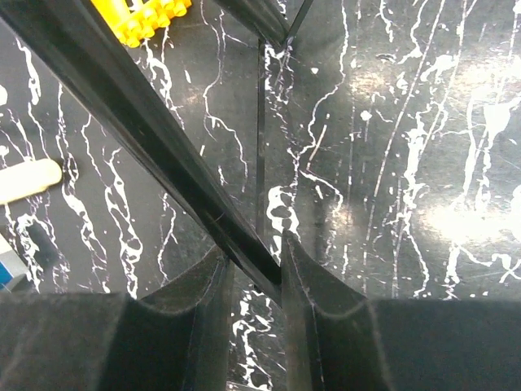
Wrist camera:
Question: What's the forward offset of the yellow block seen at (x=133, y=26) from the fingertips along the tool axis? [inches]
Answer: 6.6 in

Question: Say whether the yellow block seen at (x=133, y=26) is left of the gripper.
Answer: yes

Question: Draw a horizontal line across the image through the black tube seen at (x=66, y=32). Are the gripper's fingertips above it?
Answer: no

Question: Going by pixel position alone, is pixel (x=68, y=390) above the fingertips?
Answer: no

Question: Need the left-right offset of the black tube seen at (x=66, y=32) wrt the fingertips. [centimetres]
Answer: 2.9 cm left

